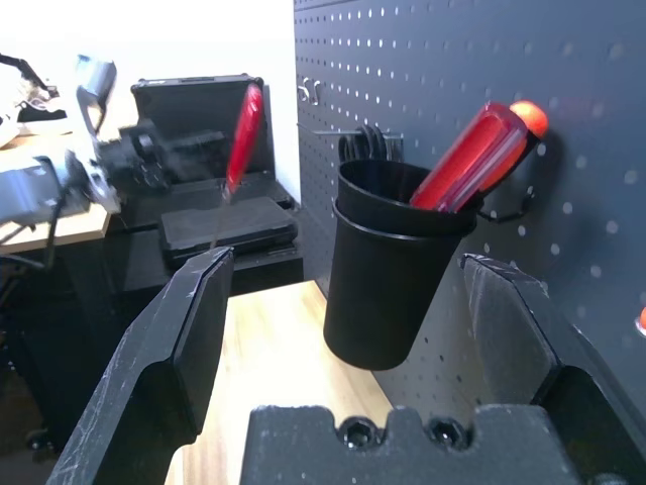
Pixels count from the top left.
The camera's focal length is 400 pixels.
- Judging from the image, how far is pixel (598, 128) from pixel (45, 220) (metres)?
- Approximately 0.373 m.
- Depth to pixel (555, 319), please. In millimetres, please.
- Estimated at 88 mm.
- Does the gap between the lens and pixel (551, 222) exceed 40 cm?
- Nope
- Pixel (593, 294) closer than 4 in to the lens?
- Nope
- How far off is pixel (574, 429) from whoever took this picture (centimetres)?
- Maybe 7.8 cm.
